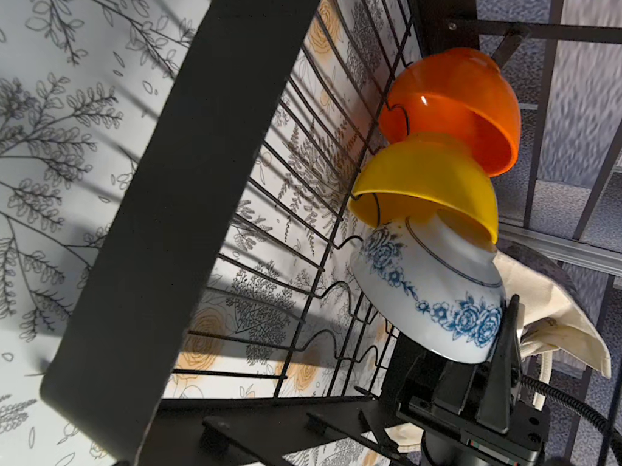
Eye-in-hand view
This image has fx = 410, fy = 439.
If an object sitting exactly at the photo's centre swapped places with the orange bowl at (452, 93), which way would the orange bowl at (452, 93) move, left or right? left
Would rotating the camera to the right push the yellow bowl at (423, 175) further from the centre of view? no
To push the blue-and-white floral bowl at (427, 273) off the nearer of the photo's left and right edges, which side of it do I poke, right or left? left
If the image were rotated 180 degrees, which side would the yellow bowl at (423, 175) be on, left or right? left
